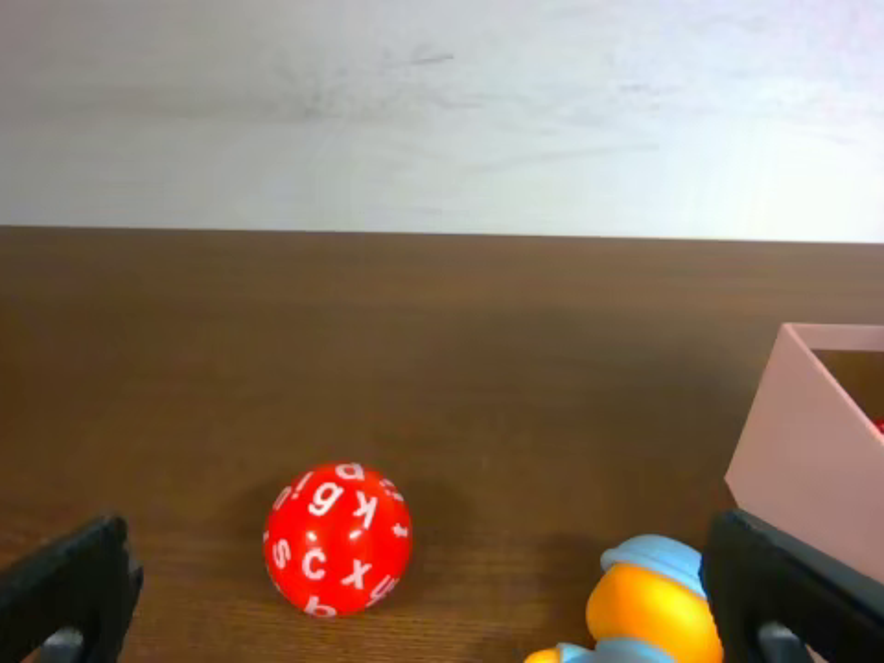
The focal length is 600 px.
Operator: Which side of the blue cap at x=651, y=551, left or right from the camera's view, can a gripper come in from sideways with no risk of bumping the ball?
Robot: Right
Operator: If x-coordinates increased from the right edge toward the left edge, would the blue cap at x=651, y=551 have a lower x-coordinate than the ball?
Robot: Yes
